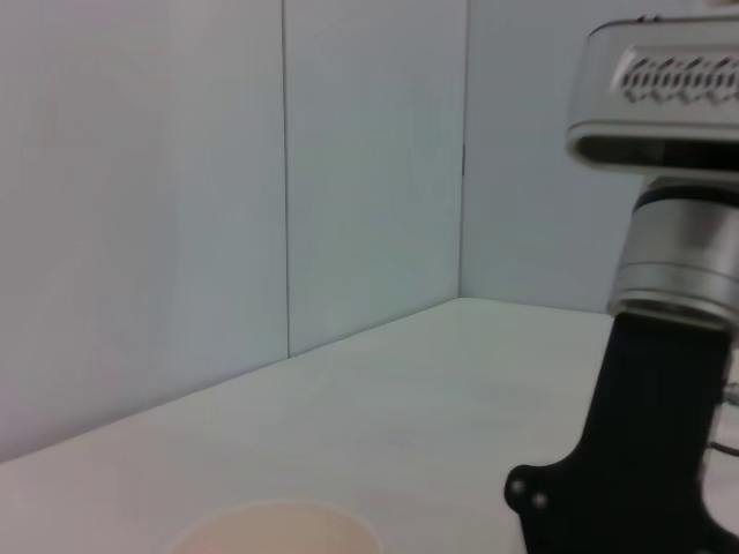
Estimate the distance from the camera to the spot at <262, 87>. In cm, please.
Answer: approximately 66.6 cm
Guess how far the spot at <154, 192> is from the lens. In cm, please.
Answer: approximately 58.0 cm
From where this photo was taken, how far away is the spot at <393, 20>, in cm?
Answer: approximately 82.9 cm
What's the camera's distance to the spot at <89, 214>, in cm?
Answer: approximately 53.7 cm
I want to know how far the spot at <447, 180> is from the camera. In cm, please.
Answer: approximately 98.4 cm
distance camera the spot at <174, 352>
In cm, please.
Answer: approximately 61.9 cm
